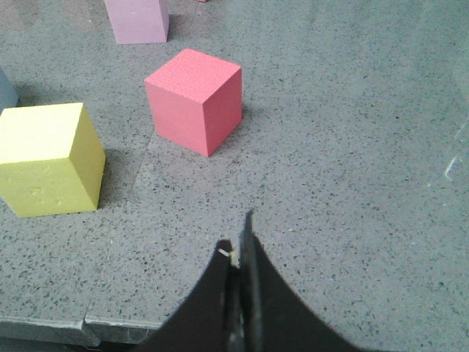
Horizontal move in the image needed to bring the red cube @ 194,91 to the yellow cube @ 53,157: left.
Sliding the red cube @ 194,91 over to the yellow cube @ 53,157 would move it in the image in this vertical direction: down.
